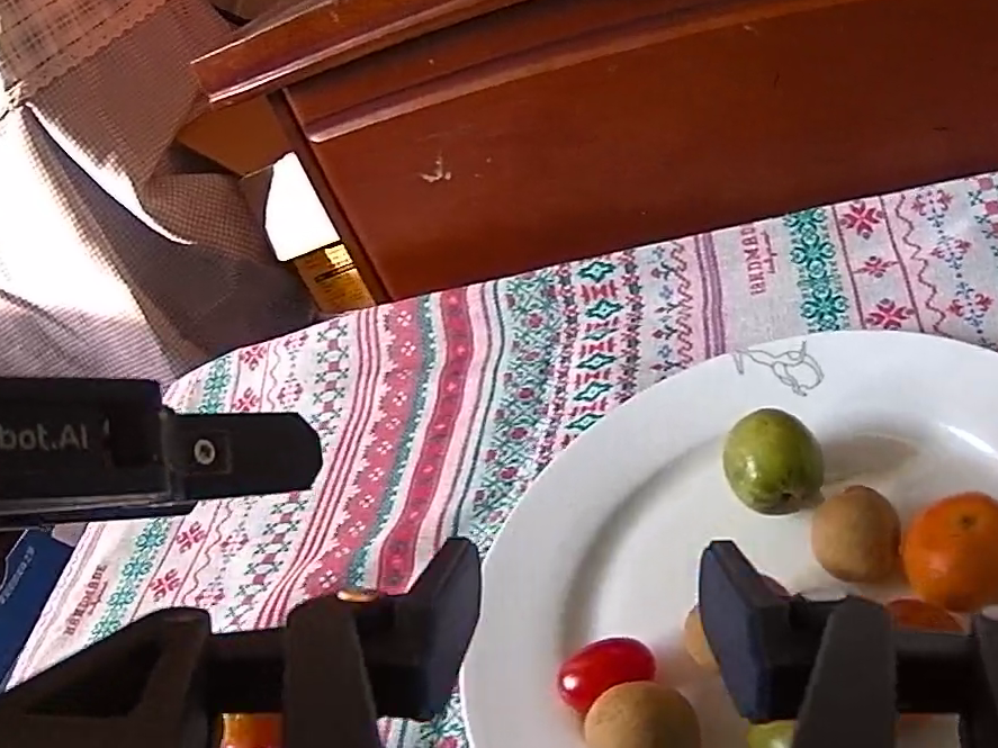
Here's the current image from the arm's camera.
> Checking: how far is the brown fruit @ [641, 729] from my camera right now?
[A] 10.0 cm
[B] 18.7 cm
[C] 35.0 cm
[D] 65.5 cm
[B]
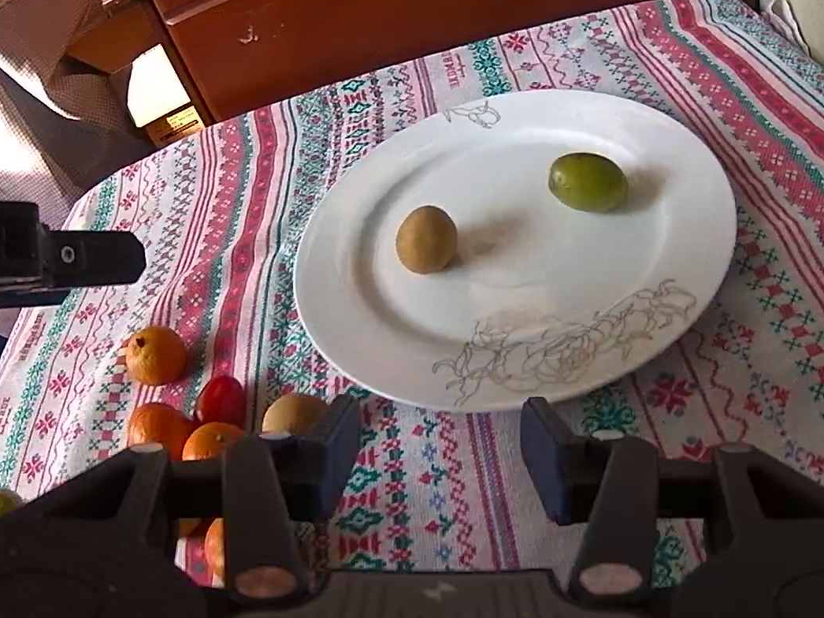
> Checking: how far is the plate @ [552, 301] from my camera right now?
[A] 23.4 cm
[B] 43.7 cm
[A]
